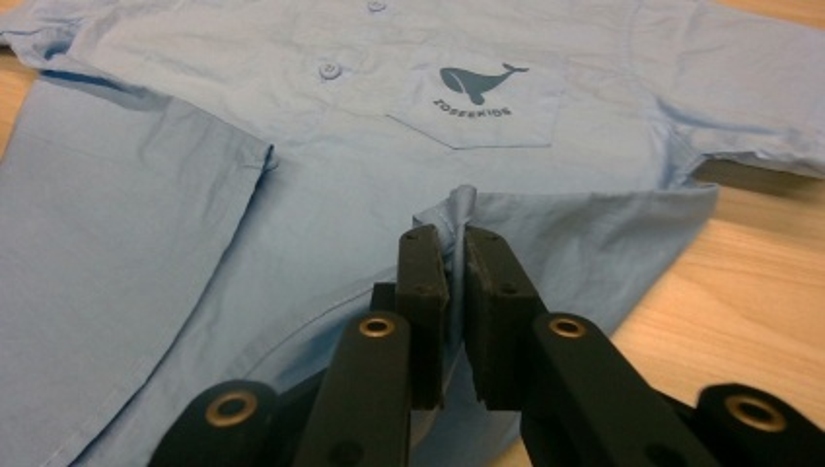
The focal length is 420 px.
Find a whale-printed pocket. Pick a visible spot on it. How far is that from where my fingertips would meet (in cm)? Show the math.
Where the fingertips would meet: pixel (445, 257), depth ≈ 11.2 cm
Whale-printed pocket: pixel (479, 100), depth ≈ 22.9 cm
Ahead = object depth - fingertip depth = 22.9 - 11.2 = 11.7 cm
Right of the fingertips ≈ 2.8 cm
Down from the fingertips ≈ -7.9 cm
Distance = √(ahead² + right² + down²) = √(11.7² + 2.8² + (-7.9)²) = 14.4 cm
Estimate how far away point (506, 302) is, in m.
0.075
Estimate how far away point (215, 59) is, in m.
0.257
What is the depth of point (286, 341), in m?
0.148
